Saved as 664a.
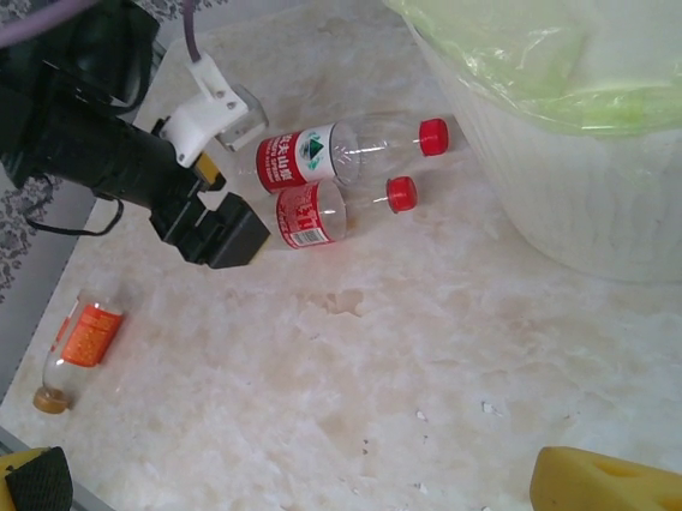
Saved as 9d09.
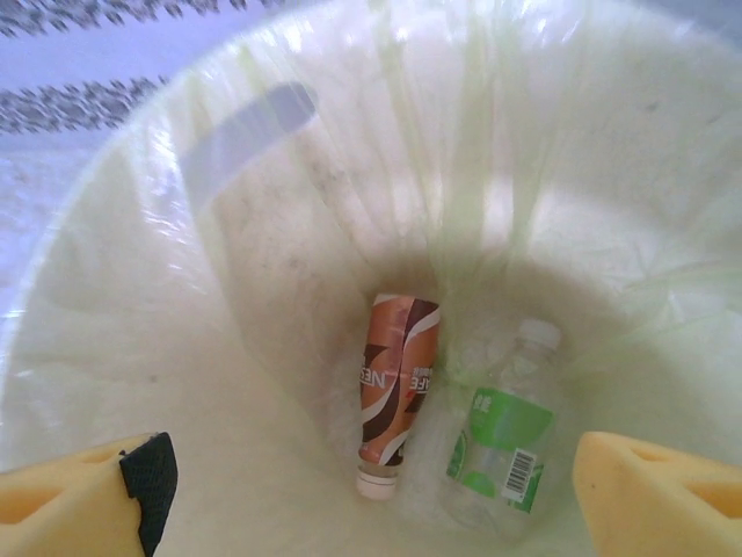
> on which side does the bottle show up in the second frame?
Right
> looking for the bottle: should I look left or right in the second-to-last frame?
Left
